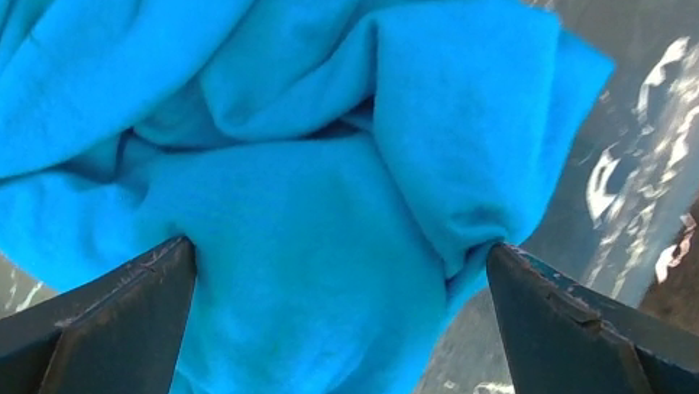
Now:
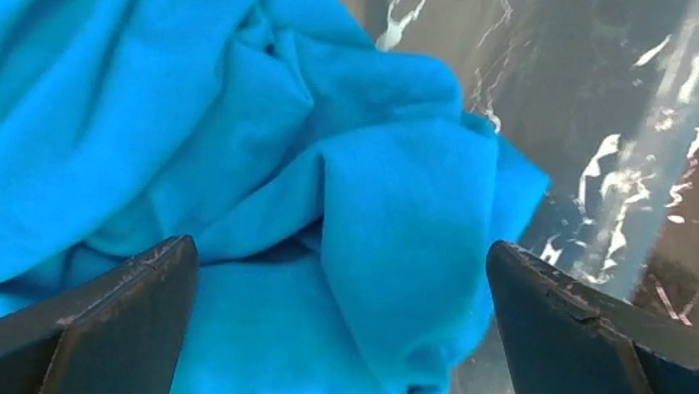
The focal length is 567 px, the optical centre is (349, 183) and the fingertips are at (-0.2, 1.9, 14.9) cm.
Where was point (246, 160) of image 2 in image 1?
[298, 45]
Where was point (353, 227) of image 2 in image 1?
[407, 96]
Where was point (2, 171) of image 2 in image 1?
[54, 52]
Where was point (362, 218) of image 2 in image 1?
[416, 86]
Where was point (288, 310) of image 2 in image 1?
[342, 193]
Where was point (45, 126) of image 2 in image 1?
[96, 6]
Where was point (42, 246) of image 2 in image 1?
[96, 130]
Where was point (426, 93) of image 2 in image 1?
out of view
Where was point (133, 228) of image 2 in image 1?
[183, 118]
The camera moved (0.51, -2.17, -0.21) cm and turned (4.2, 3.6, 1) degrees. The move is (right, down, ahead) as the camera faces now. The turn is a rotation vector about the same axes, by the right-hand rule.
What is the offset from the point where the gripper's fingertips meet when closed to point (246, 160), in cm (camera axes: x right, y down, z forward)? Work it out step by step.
Same point in image 1: (298, 45)
Lens distortion: small
Corrected for the turn = (298, 45) rotated by (-4.2, -3.6, -1) degrees = (261, 89)
Disparity in y = 89 − 160 = -71 px
Pixels from centre = 89 − 183 = -94 px
Depth = (focal length × move down − pixels from centre × move ahead) / disparity = (567 × (-2.17) − (-94) × (-0.21)) / (-71) = (-1230.39 − 19.74) / (-71) = -1250.13 / (-71) = 17.6 cm
Right of the camera = (x − centre x) × depth / focal length = (246 − 349) × 17.6 / 567 = -3.2 cm
Down from the camera = (y − centre y) × depth / focal length = (160 − 183) × 17.6 / 567 = -0.7 cm
From the fingertips = (right, down, depth) − fingertips = (-3.2, -0.7, 17.6) − (-0.2, 1.9, 14.9) = (-3.0, -2.6, 2.7) cm
Is that point where the fingertips would close? no
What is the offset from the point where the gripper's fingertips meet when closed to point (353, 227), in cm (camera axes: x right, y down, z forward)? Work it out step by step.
Same point in image 1: (407, 96)
Lens distortion: small
Corrected for the turn = (407, 96) rotated by (-4.2, -3.6, -1) degrees = (370, 138)
Disparity in y = 138 − 227 = -89 px
Pixels from centre = 138 − 183 = -45 px
Depth = (focal length × move down − pixels from centre × move ahead) / disparity = (567 × (-2.17) − (-45) × (-0.21)) / (-89) = (-1230.39 − 9.45) / (-89) = -1239.84 / (-89) = 13.9 cm
Right of the camera = (x − centre x) × depth / focal length = (353 − 349) × 13.9 / 567 = 0.1 cm
Down from the camera = (y − centre y) × depth / focal length = (227 − 183) × 13.9 / 567 = 1.1 cm
From the fingertips = (right, down, depth) − fingertips = (0.1, 1.1, 13.9) − (-0.2, 1.9, 14.9) = (0.3, -0.8, -1.0) cm
Is that point where the fingertips would close? maybe
